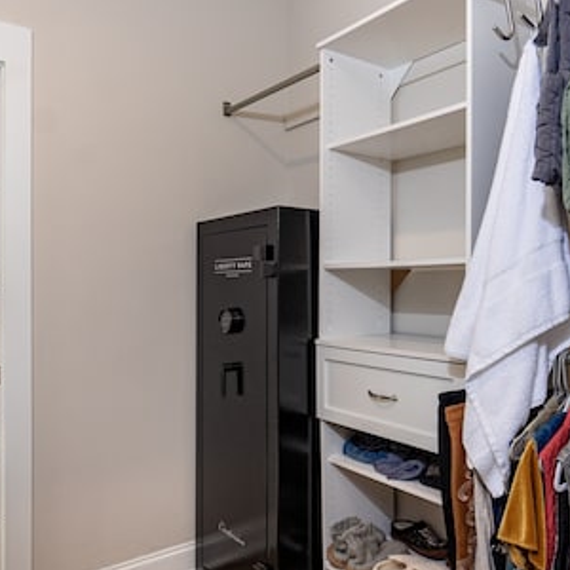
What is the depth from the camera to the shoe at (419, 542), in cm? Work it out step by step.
Edge pixels: (395, 519), (448, 557)
Physical size across the view ≈ 21.7 cm
Size in pixels = √((448 − 395)² + (557 − 519)²) = 65 px
Focal length ≈ 560 px
Depth = focal length × physical size / size in pixels = 560 × 21.7 / 65 = 187.0 cm
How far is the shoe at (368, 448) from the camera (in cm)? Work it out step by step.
Edge pixels: (344, 442), (388, 455)
Physical size across the view ≈ 15.6 cm
Size in pixels = √((388 − 344)² + (455 − 442)²) = 46 px
Depth = focal length × physical size / size in pixels = 560 × 15.6 / 46 = 189.9 cm
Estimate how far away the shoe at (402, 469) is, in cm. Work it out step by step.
Edge pixels: (372, 465), (423, 472)
Physical size across the view ≈ 15.9 cm
Size in pixels = √((423 − 372)² + (472 − 465)²) = 51 px
Depth = focal length × physical size / size in pixels = 560 × 15.9 / 51 = 174.6 cm
